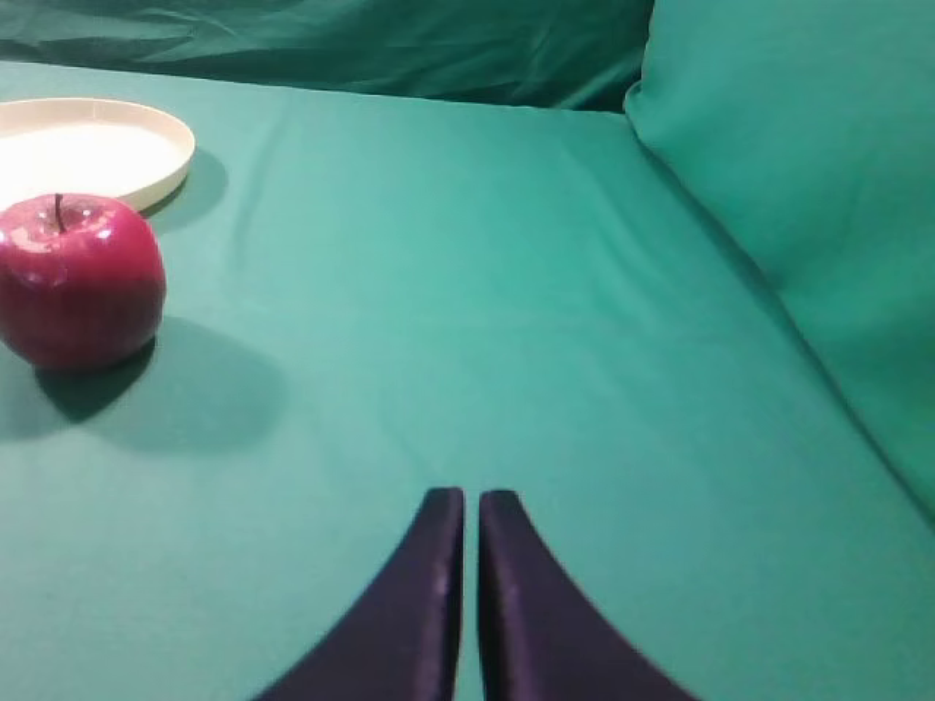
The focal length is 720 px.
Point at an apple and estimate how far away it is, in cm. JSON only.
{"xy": [76, 282], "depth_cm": 29.7}
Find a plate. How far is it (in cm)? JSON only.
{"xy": [89, 146], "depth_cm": 52.0}
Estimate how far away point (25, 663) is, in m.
0.229
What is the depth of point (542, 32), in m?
0.678
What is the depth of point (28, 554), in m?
0.260
